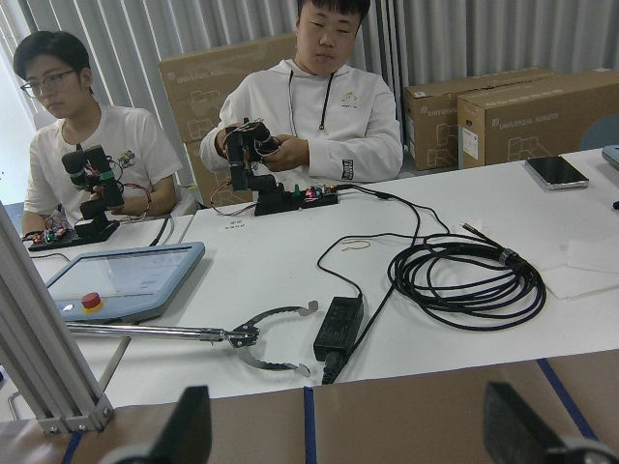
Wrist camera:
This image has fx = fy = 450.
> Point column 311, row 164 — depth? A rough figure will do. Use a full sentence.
Along the camera's viewing axis, point column 311, row 164 is 1.23 meters out.
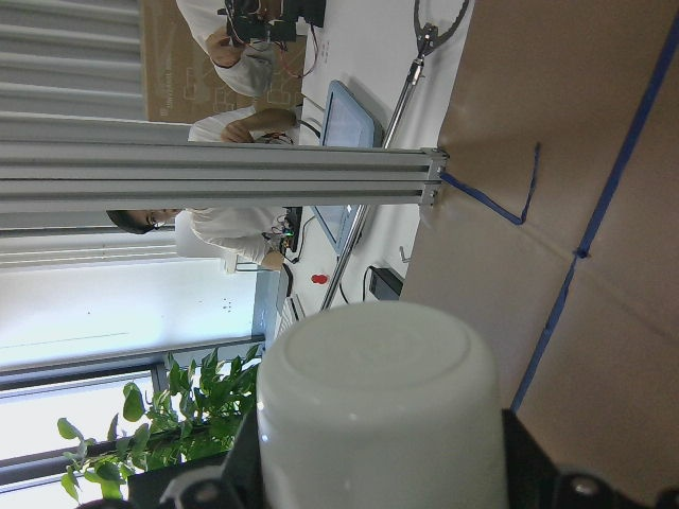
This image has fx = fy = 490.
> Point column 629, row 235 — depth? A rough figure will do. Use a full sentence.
Along the camera's viewing axis, point column 629, row 235 is 0.40 meters out.
